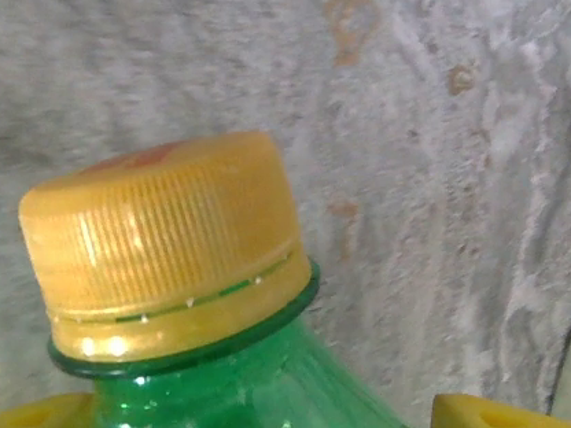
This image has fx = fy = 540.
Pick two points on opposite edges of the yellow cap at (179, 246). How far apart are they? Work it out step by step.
Real span ~ 3.8 cm
Opposite edges: (40, 285), (295, 214)
Apparent span = sqrt((295 - 40)**2 + (285 - 214)**2) = 265 px
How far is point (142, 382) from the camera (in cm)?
7.3
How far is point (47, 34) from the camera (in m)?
0.087
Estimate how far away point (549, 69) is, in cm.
14.4
